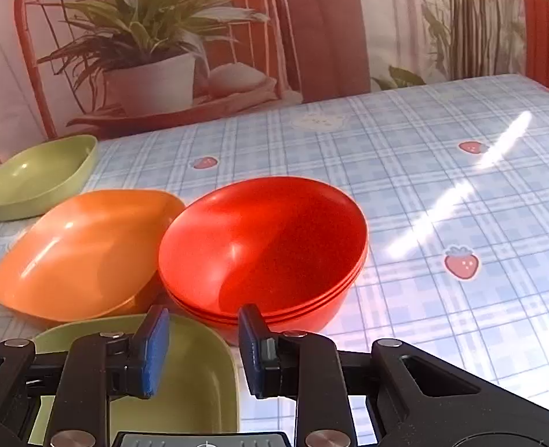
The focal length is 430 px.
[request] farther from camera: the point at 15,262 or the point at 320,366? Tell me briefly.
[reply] The point at 15,262, it's more distant.
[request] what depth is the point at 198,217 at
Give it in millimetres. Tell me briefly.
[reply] Roughly 276mm.
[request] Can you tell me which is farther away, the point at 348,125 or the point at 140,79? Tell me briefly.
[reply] the point at 140,79
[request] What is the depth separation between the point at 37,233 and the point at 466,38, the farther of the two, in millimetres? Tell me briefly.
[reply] It's 267mm farther away.
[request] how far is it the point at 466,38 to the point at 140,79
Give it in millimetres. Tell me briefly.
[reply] Just about 522mm.
